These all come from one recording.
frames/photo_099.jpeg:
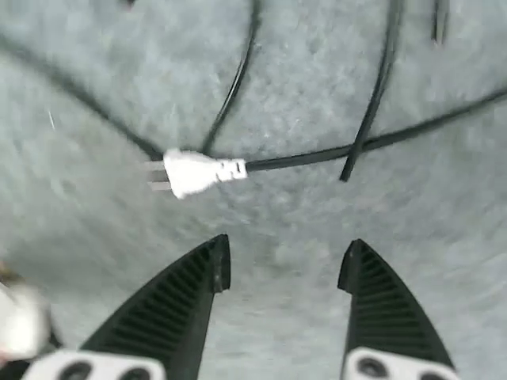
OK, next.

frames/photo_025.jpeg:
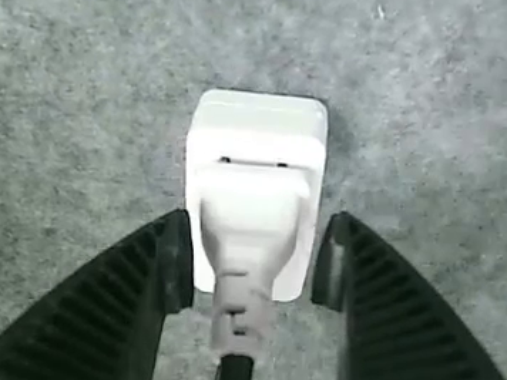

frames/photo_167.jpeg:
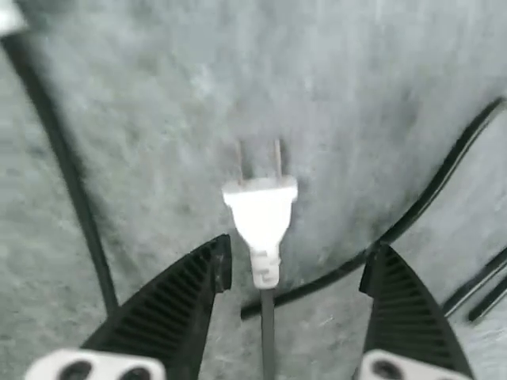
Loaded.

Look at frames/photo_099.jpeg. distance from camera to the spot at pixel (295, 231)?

It's about 8.2 inches away.

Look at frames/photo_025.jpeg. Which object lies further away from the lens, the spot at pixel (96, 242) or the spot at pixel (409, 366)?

The spot at pixel (96, 242) is more distant.

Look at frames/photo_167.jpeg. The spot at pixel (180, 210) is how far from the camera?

The camera is 5.1 inches from the spot at pixel (180, 210).

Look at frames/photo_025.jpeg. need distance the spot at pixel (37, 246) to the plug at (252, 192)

~3.2 inches

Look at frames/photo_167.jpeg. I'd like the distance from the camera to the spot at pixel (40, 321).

Its depth is about 5.5 inches.

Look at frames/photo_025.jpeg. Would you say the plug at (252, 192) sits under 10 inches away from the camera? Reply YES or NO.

YES

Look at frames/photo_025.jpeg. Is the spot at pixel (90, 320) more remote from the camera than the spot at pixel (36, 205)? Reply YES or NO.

NO

